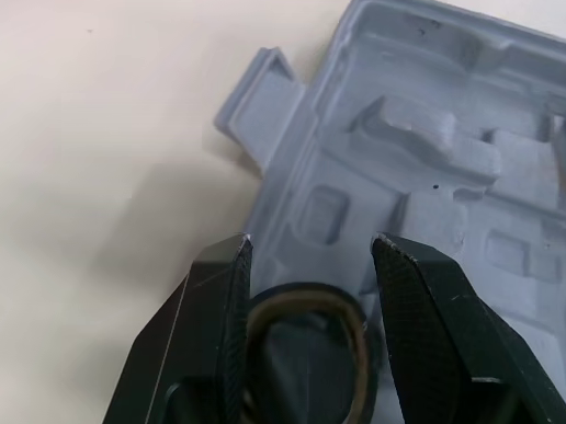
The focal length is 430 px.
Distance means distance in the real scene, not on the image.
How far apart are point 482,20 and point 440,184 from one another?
8.8 cm

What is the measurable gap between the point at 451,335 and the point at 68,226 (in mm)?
125

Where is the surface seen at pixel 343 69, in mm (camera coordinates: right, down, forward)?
(25, -60, 181)

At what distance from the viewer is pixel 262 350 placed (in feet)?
0.36

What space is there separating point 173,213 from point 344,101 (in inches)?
3.16

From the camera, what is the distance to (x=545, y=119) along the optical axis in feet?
0.58

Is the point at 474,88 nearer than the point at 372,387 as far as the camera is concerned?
No

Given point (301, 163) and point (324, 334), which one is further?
point (301, 163)

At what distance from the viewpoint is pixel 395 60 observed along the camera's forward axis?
192mm

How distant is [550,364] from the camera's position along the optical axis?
0.395ft

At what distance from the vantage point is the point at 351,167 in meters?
0.15

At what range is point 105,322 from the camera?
12.6cm

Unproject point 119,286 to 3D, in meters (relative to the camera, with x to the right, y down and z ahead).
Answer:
(-0.051, 0.023, 0.132)

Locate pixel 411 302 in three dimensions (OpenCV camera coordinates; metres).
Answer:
(0.022, 0.016, 0.075)

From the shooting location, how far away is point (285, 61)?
14.5 centimetres

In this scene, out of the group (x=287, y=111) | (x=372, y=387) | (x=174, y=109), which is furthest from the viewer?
(x=174, y=109)

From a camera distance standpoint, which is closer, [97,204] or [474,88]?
[97,204]

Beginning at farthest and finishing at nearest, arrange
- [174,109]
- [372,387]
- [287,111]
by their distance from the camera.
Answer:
[174,109], [287,111], [372,387]

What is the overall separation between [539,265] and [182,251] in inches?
4.56

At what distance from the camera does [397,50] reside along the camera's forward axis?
19.6 centimetres

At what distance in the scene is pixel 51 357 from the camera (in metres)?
0.12

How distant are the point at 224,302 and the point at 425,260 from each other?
0.119ft
